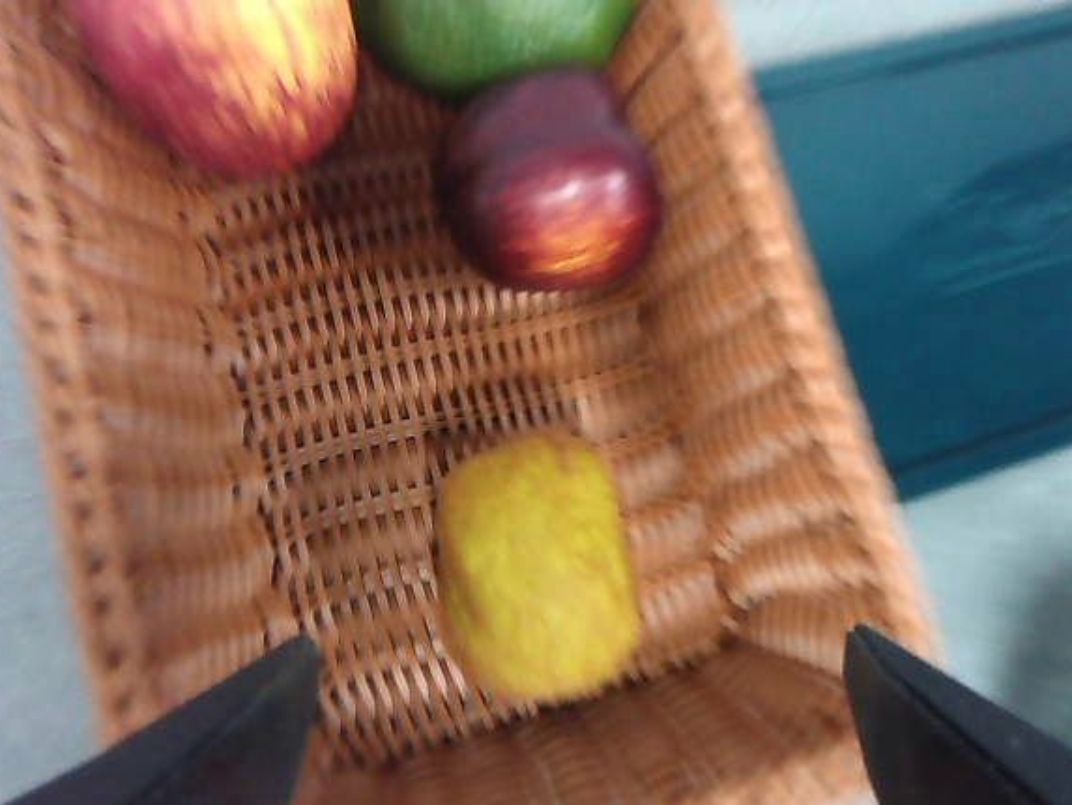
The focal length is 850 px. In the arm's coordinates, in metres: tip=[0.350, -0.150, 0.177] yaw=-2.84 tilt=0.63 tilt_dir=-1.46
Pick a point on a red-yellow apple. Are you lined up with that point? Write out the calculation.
Red-yellow apple: at (216, 66)
Spot straight below the gripper: (541, 663)
Offset right in the picture: about -0.085 m
Offset up in the picture: about 0.146 m
Picture right, in the arm's axes = (cos(yaw), sin(yaw)) = (cos(-2.84), sin(-2.84)) = (-0.955, -0.297)
Picture up, in the arm's axes = (-sin(yaw), cos(yaw)) = (0.297, -0.955)
Move = offset right * picture right + offset up * picture up = -0.085 * (-0.955, -0.297) + 0.146 * (0.297, -0.955) = (0.125, -0.114) m
New position = tip + move = (0.350, -0.150) + (0.125, -0.114) = (0.475, -0.264) m
Distance to move = sqrt(0.125^2 + (-0.114)^2) = 0.169 m
Lined up (within 0.02 m)? 0.169 >= 0.02, so no
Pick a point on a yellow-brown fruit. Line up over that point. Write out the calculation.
Yellow-brown fruit: at (534, 562)
Spot straight below the gripper: (541, 663)
Offset right in the picture: about -0.003 m
Offset up in the picture: about 0.024 m
Picture right, in the arm's axes = (cos(yaw), sin(yaw)) = (cos(-2.84), sin(-2.84)) = (-0.955, -0.297)
Picture up, in the arm's axes = (-sin(yaw), cos(yaw)) = (0.297, -0.955)
Move = offset right * picture right + offset up * picture up = -0.003 * (-0.955, -0.297) + 0.024 * (0.297, -0.955) = (0.010, -0.022) m
New position = tip + move = (0.350, -0.150) + (0.010, -0.022) = (0.360, -0.172) m
Distance to move = sqrt(0.010^2 + (-0.022)^2) = 0.024 m
Lined up before moving (within 0.02 m)? 0.024 >= 0.02, so no
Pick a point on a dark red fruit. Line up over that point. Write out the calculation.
Dark red fruit: at (549, 178)
Spot straight below the gripper: (541, 663)
Offset right in the picture: about 0.000 m
Offset up in the picture: about 0.126 m
Picture right, in the arm's axes = (cos(yaw), sin(yaw)) = (cos(-2.84), sin(-2.84)) = (-0.955, -0.297)
Picture up, in the arm's axes = (-sin(yaw), cos(yaw)) = (0.297, -0.955)
Move = offset right * picture right + offset up * picture up = 0.000 * (-0.955, -0.297) + 0.126 * (0.297, -0.955) = (0.037, -0.120) m
New position = tip + move = (0.350, -0.150) + (0.037, -0.120) = (0.387, -0.270) m
Distance to move = sqrt(0.037^2 + (-0.120)^2) = 0.126 m
Lined up before moving (within 0.02 m)? 0.126 >= 0.02, so no
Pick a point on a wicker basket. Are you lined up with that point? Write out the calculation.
Wicker basket: at (721, 468)
Spot straight below the gripper: (541, 663)
Offset right in the picture: about 0.057 m
Offset up in the picture: about 0.058 m
Picture right, in the arm's axes = (cos(yaw), sin(yaw)) = (cos(-2.84), sin(-2.84)) = (-0.955, -0.297)
Picture up, in the arm's axes = (-sin(yaw), cos(yaw)) = (0.297, -0.955)
Move = offset right * picture right + offset up * picture up = 0.057 * (-0.955, -0.297) + 0.058 * (0.297, -0.955) = (-0.037, -0.072) m
New position = tip + move = (0.350, -0.150) + (-0.037, -0.072) = (0.313, -0.222) m
Distance to move = sqrt((-0.037)^2 + (-0.072)^2) = 0.081 m
Lined up (within 0.02 m)? 0.081 >= 0.02, so no
